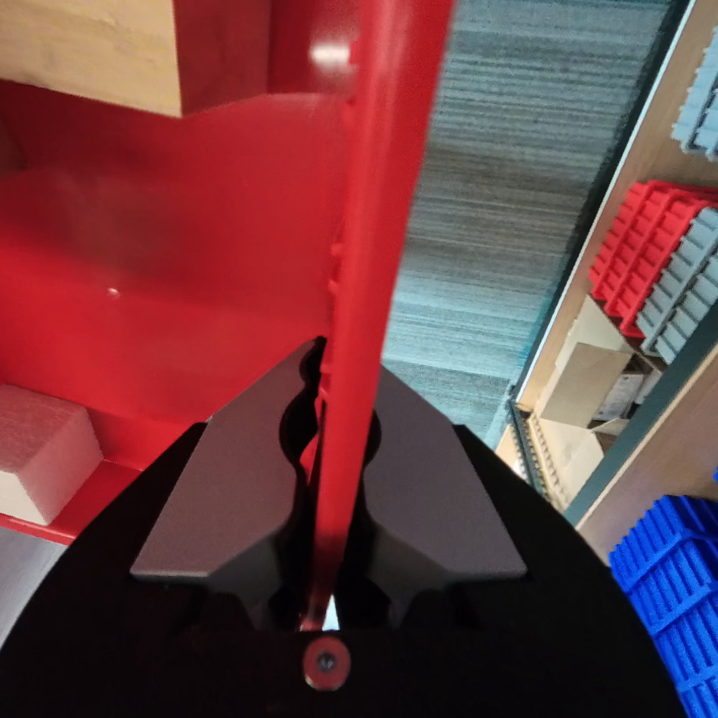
Need depth of the spot at pixel x=112, y=609 from the camera. I need it in inches. Tell me briefly.
The spot at pixel x=112, y=609 sits 2.2 inches from the camera.

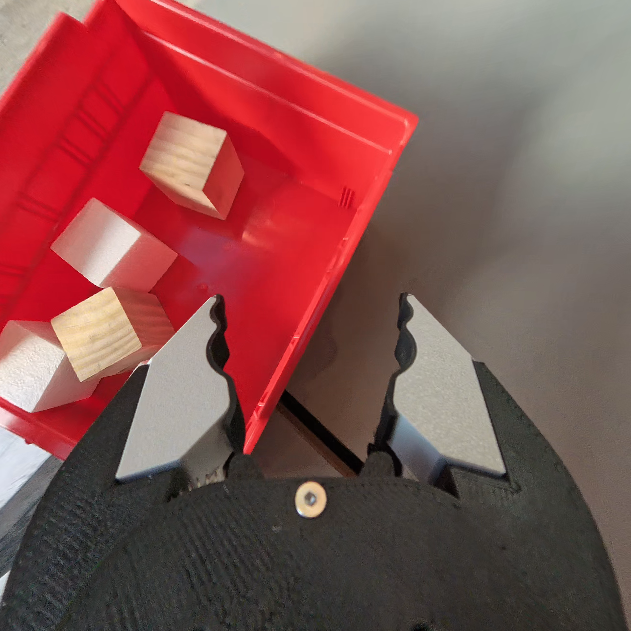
Need depth of the spot at pixel x=462, y=415 from the camera. I need it in inches. Tell me briefly.
The spot at pixel x=462, y=415 sits 2.8 inches from the camera.

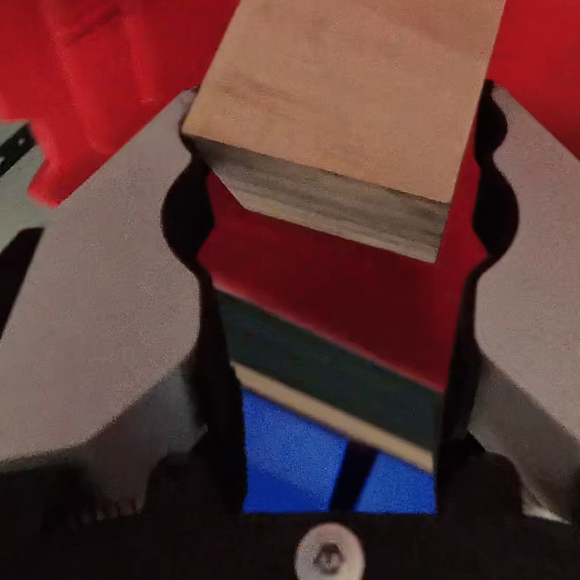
Need depth of the spot at pixel x=529, y=319 from the camera. I need it in inches. Tell me briefly.
The spot at pixel x=529, y=319 sits 3.0 inches from the camera.

